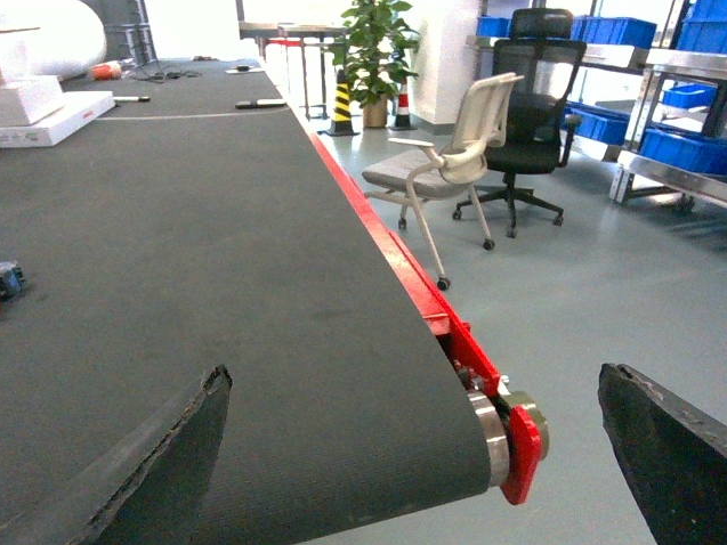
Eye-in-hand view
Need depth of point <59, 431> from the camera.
Looks like 368 mm.
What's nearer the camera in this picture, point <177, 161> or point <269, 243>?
The closer one is point <269, 243>.
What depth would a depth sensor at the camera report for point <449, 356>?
519 mm or so.
